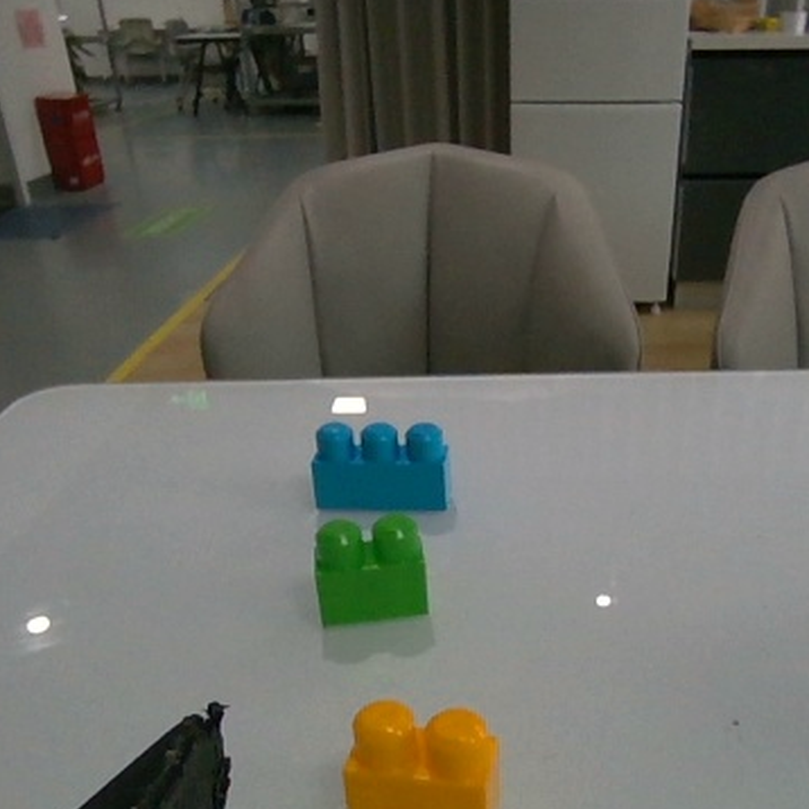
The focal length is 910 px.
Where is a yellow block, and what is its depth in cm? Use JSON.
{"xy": [421, 776], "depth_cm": 38.2}
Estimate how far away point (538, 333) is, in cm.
101.2
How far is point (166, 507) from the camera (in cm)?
67.5
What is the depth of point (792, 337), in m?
1.02
